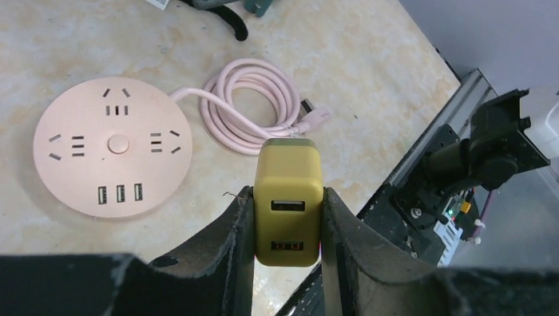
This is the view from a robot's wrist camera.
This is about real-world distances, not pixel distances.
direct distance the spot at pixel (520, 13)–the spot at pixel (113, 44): 63 cm.
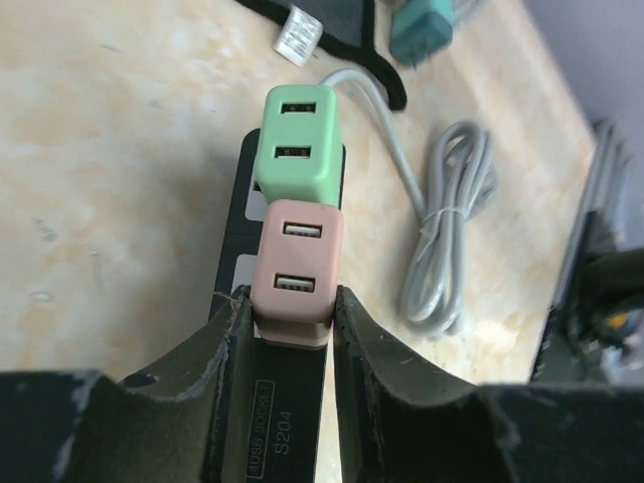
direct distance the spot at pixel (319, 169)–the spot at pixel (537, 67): 51 cm.
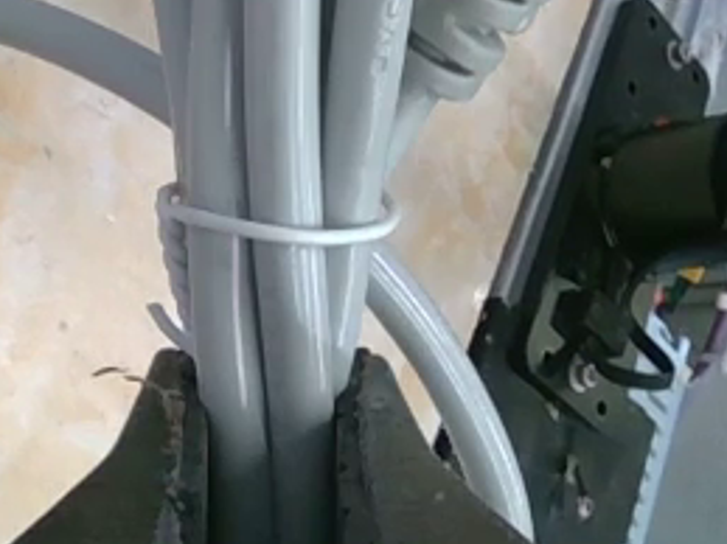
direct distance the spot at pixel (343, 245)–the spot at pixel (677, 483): 48 cm.
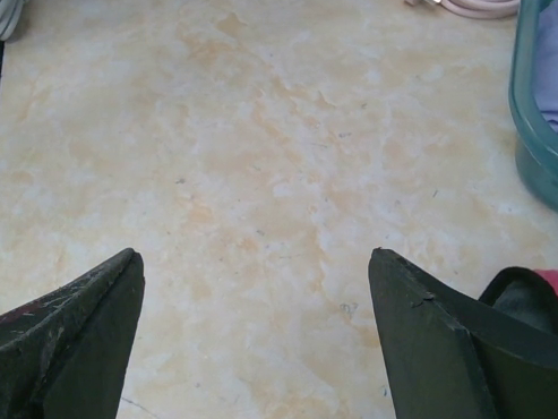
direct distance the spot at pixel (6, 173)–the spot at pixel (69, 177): 6 cm.
